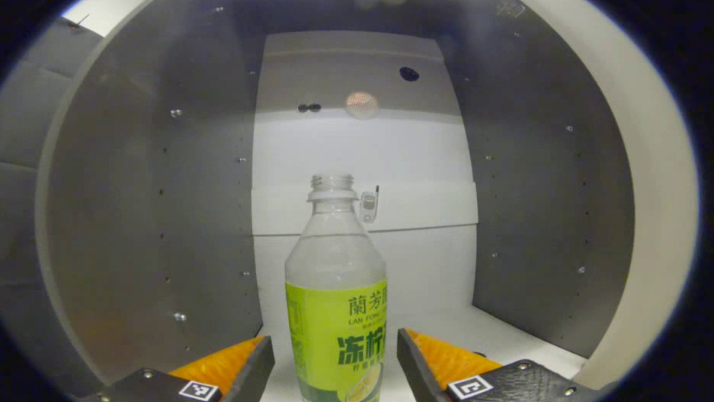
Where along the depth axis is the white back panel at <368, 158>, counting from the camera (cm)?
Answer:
Roughly 39.5 cm
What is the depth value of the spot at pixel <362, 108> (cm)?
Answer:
Roughly 40.2 cm
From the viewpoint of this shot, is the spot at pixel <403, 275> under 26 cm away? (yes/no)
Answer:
No
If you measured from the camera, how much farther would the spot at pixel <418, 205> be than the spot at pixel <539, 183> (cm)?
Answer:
Roughly 14.8 cm
